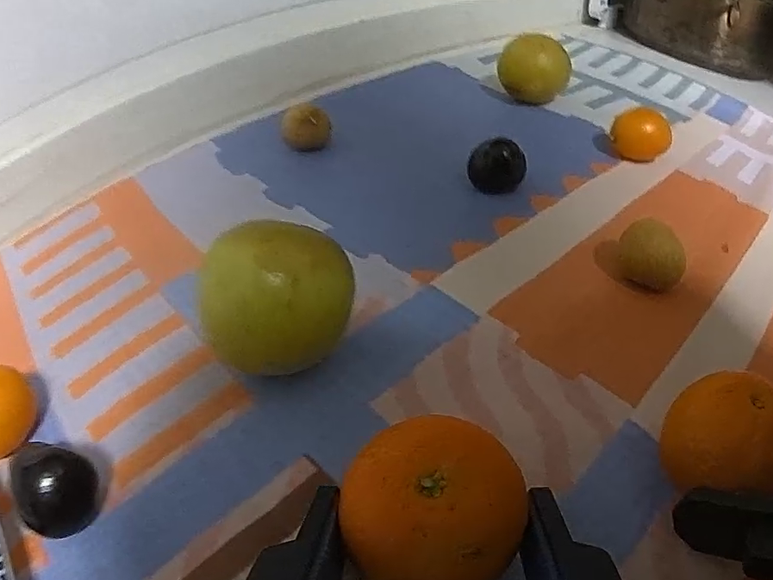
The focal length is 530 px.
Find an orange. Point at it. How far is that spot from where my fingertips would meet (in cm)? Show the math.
Where the fingertips would meet: pixel (431, 505), depth ≈ 13.1 cm
Orange: pixel (431, 502), depth ≈ 9.9 cm
Forward = object depth − fingertip depth = 9.9 − 13.1 = -3.2 cm
Right of the fingertips ≈ 0.0 cm
Down from the fingertips ≈ -0.9 cm
Total distance = √(forward² + right² + down²) = √((-3.2)² + 0.0² + (-0.9)²) = 3.3 cm
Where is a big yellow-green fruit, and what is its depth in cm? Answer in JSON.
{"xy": [277, 284], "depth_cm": 13.9}
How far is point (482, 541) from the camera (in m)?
0.10
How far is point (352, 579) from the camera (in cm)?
12.6
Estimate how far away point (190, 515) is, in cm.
13.5
